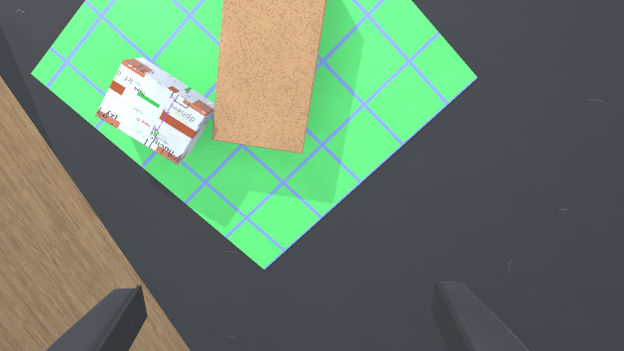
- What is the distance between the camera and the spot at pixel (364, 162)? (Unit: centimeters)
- 37.6 centimeters
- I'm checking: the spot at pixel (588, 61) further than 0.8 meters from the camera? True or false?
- false
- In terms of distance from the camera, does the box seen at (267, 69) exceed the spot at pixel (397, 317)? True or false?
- false
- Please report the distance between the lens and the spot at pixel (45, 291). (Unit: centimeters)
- 127.3 centimeters
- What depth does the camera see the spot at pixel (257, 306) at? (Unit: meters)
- 0.431 meters
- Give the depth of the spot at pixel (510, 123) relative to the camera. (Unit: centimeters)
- 36.3 centimeters
